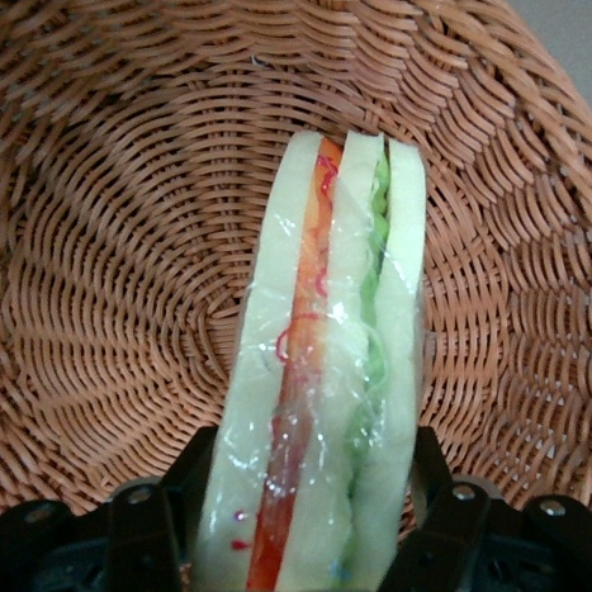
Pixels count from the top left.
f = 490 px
Input: If the image centre were the origin and the x-axis pointed right, would the woven basket at (114, 237)'s x value be positive or negative?
Output: negative
Input: Which direction of camera yaw, left or right, would bring the woven basket at (114, 237) closer to the middle of the image?
Output: left
